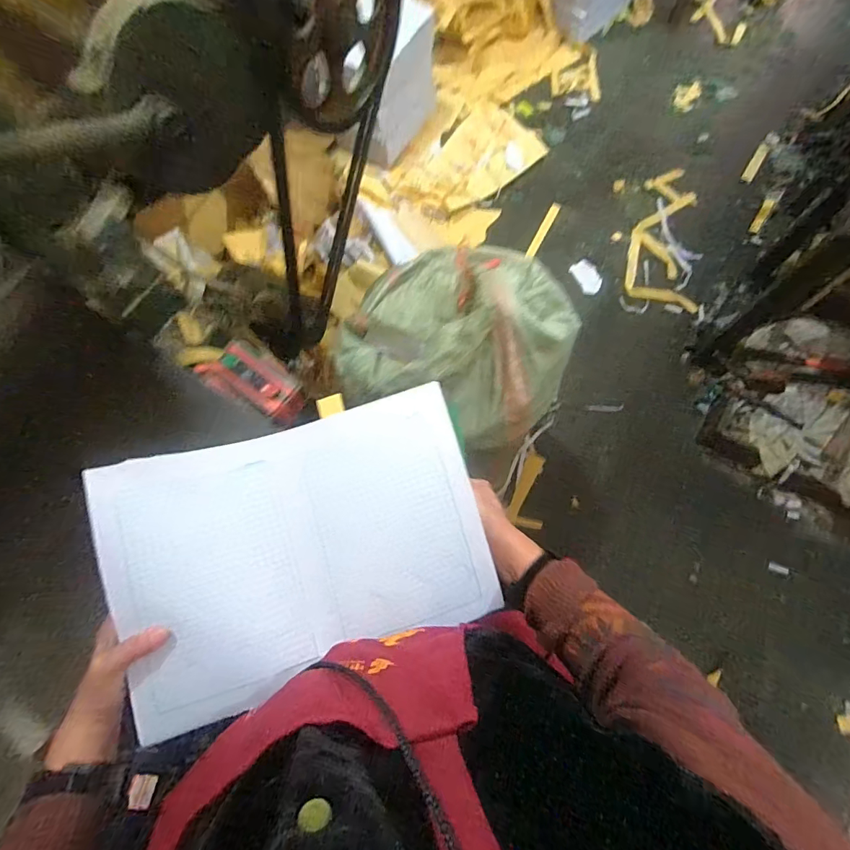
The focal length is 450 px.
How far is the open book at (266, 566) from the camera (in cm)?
45.9
